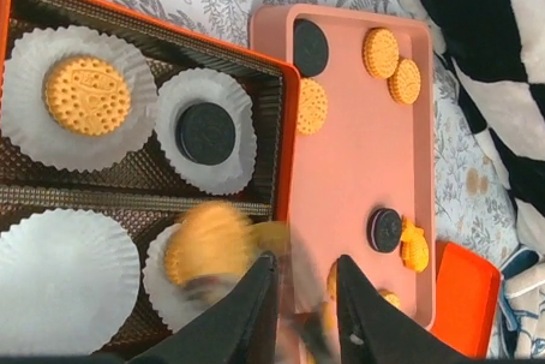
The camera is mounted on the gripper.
1. If you walked around to the far side and faced the camera, would the golden cookie at [87, 93] be on your right or left relative to the black cookie at [204, 132]?
right
2. Looking at this photo, which side of the golden cookie at [87, 93] holds the black cookie at [204, 132], left or right?
right
3. Suppose a robot drags the empty cup at [59, 282] a little to the right. Relative to the image, is that away from the centre or toward the centre?
toward the centre
